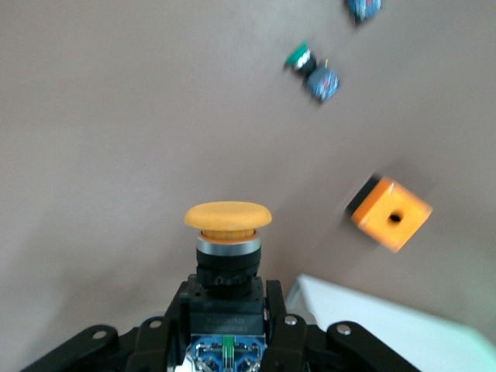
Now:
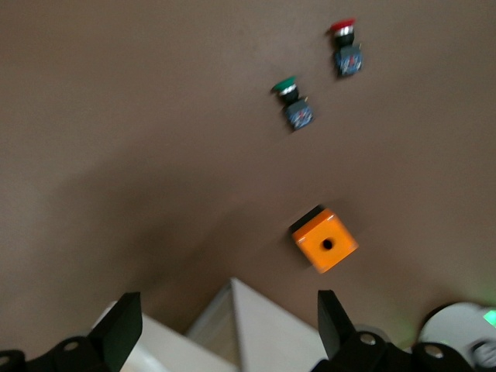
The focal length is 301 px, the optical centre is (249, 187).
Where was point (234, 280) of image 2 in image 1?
[301, 278]
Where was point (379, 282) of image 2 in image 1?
[466, 240]
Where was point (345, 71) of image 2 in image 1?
[364, 16]
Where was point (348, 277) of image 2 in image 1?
[427, 244]
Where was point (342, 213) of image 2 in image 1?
[403, 177]
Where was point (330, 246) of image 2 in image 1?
[399, 219]
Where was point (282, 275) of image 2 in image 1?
[352, 260]
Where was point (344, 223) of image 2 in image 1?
[408, 188]
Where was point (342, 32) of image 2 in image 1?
out of view
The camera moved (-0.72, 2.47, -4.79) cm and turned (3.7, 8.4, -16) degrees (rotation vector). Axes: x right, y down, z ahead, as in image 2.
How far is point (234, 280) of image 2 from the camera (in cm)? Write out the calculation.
Same point in image 1: (301, 278)
Lens distortion: small
Corrected for the turn = (301, 278) rotated by (-3.7, -8.4, 16) degrees = (228, 304)
Parallax in y = 304 - 280 = 24 px
Pixels from centre = 304 - 187 = 117 px
Depth = (focal length · move down - pixels from centre · move ahead) / parallax = (301 · 2.47 - 117 · (-4.79)) / 24 = (743.47 - (-560.43)) / 24 = 1303.9 / 24 = 54.3 cm
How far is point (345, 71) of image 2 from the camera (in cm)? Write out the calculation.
Same point in image 1: (364, 16)
Lens distortion: small
Corrected for the turn = (364, 16) rotated by (-3.7, -8.4, 16) degrees = (350, 78)
Parallax in y = 78 - 71 = 7 px, too small to triangulate
Depth ≈ 47.1 cm
